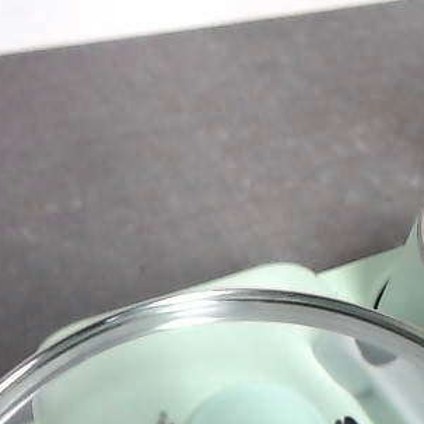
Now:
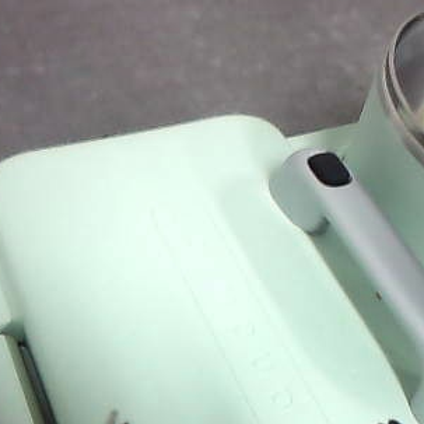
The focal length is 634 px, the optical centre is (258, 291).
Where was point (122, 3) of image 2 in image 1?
[153, 128]
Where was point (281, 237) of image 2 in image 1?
[329, 399]
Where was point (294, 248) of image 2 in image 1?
[342, 411]
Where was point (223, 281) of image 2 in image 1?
out of view
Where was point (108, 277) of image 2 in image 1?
out of view
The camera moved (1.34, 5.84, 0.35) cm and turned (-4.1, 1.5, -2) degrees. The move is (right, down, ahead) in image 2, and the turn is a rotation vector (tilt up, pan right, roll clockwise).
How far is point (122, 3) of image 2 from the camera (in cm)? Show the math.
Match in image 1: (153, 128)
Lens distortion: small
Corrected for the turn = (153, 128) rotated by (4.1, -1.5, 2) degrees = (140, 74)
Shift in y = 74 - 3 = 71 px
Pixels from centre = 74 - 291 = -217 px
Depth = (focal length * move down - pixels from centre * move ahead) / shift = (634 * 5.84 - (-217) * 0.35) / 71 = (3702.56 - (-75.95)) / 71 = 3778.51 / 71 = 53.2 cm
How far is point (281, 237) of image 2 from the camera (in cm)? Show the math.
Match in image 1: (329, 399)
Lens distortion: small
Corrected for the turn = (329, 399) rotated by (4.1, -1.5, 2) degrees = (309, 355)
Shift in y = 355 - 237 = 118 px
Pixels from centre = 355 - 291 = 64 px
Depth = (focal length * move down - pixels from centre * move ahead) / shift = (634 * 5.84 - 64 * 0.35) / 118 = (3702.56 - 22.4) / 118 = 3680.16 / 118 = 31.2 cm
